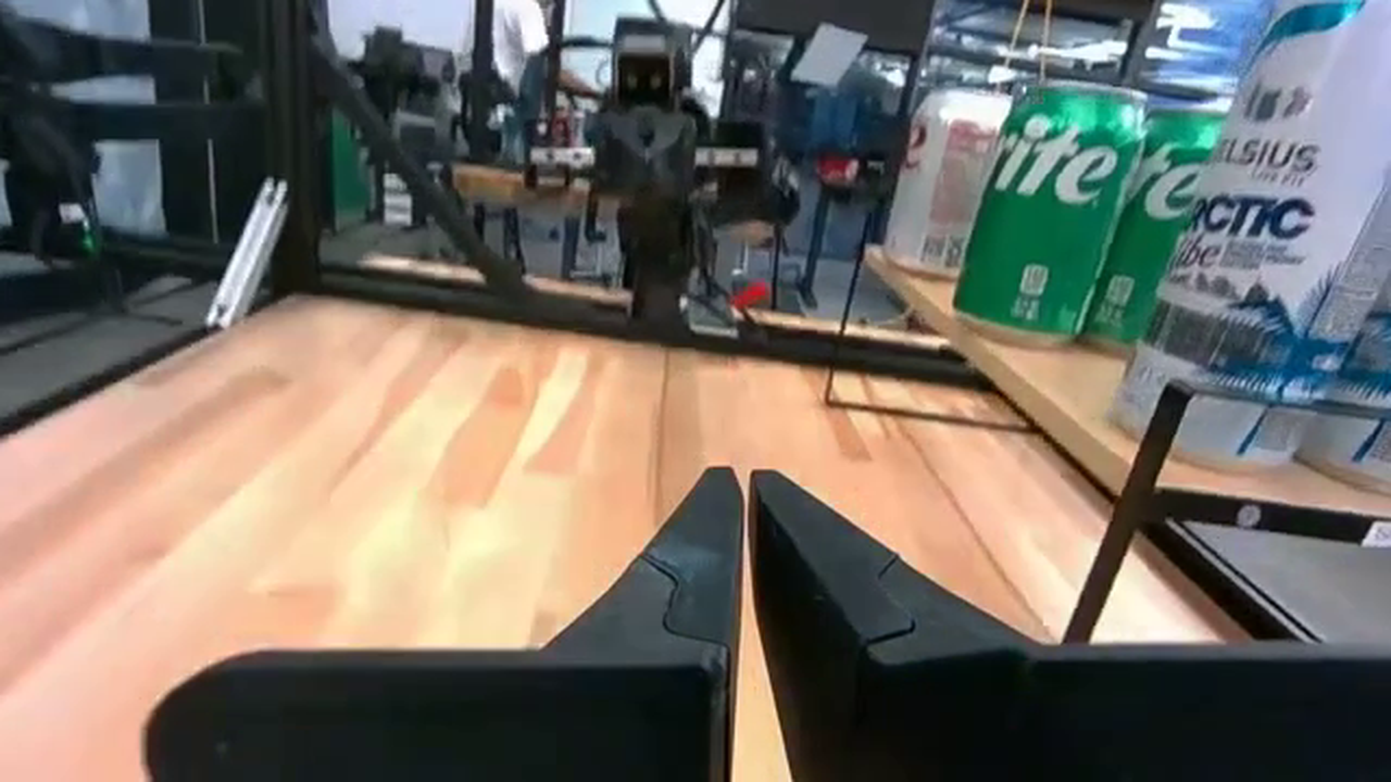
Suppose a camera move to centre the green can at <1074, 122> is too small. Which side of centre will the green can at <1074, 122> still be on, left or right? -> right
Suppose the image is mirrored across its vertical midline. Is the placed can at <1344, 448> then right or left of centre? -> left
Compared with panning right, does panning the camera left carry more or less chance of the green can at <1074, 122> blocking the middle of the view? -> less
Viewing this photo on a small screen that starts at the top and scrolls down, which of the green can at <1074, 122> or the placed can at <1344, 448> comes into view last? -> the placed can
